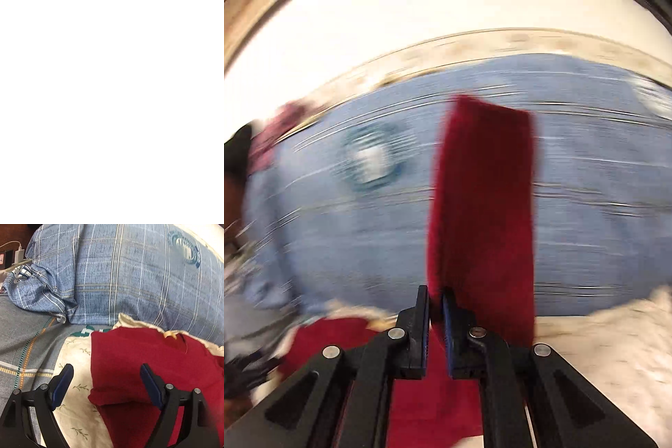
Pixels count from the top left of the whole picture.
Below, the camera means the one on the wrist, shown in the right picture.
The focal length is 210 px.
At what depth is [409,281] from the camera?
0.366 meters

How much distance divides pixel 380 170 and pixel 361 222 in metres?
0.103

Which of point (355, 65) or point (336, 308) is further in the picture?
point (336, 308)

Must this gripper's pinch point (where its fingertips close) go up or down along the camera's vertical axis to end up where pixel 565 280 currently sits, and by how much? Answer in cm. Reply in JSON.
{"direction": "down", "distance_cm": 4.7}

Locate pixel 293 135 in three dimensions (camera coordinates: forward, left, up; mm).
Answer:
(379, 367, 224)

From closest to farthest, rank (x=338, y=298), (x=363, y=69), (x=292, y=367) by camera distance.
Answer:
(x=292, y=367) < (x=363, y=69) < (x=338, y=298)

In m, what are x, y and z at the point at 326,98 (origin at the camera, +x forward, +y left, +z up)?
(0.377, 0.280, 0.304)

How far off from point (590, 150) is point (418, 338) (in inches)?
13.00

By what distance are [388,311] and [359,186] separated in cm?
25.4

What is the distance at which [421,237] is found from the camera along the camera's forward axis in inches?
13.83

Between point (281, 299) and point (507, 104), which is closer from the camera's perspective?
point (507, 104)

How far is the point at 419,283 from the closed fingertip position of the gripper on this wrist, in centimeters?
24.6

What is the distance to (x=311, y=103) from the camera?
390mm

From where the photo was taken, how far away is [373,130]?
329mm

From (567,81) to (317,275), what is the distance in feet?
2.055

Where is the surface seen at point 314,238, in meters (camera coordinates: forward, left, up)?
(0.404, 0.299, -0.028)

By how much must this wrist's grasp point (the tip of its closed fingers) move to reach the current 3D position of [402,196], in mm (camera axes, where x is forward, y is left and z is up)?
(218, 67, 90)

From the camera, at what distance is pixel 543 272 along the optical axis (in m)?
0.309

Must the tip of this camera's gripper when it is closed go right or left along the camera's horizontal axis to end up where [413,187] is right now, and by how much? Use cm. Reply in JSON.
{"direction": "left", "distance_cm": 4.8}

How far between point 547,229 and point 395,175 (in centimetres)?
25.8

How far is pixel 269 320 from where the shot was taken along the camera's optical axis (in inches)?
14.51

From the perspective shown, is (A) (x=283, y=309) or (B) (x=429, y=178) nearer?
(B) (x=429, y=178)

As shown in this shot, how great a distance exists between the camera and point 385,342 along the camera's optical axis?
0.211ft

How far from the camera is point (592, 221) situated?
270 mm

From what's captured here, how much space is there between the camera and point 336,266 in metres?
0.397

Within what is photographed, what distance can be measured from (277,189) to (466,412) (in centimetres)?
61.4

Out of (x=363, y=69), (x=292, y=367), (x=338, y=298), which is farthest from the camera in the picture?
(x=338, y=298)
